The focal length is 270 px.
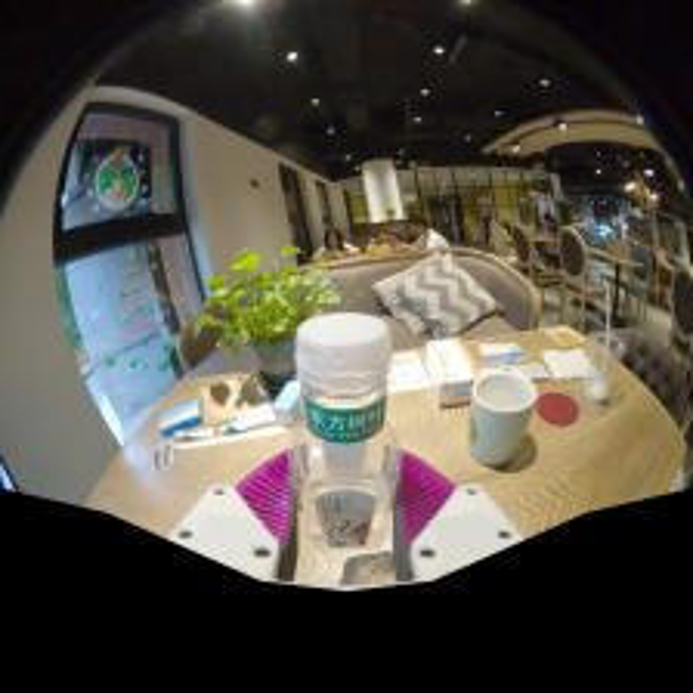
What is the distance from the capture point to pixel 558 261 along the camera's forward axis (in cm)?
296.9

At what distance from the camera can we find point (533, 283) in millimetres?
2369

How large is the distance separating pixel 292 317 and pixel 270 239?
2.631m

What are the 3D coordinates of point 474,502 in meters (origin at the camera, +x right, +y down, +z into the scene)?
(0.052, 0.064, 0.087)

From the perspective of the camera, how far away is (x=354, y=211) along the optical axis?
5937 millimetres

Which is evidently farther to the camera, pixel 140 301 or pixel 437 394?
pixel 140 301

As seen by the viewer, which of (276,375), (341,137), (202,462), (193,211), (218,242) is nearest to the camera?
(202,462)

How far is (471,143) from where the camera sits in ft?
13.724

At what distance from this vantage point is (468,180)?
4939mm

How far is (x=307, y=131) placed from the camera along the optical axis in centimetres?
325.2

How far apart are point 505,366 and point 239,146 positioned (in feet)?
9.590

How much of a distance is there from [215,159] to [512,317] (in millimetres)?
2407

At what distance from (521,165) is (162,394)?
7.310m

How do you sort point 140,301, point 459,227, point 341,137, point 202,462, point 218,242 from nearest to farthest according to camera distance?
1. point 202,462
2. point 140,301
3. point 218,242
4. point 341,137
5. point 459,227

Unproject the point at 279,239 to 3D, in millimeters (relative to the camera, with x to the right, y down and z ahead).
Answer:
(-808, -1277, 3025)

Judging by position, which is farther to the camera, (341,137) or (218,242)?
(341,137)

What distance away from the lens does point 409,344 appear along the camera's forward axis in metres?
1.141

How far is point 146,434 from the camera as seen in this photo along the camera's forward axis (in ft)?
1.529

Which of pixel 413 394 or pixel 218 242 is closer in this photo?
pixel 413 394

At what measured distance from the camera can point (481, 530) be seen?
0.068m

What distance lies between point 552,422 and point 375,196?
5.130m

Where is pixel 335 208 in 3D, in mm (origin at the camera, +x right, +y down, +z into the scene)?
(-260, -3144, 5666)

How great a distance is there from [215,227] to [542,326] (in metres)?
3.012
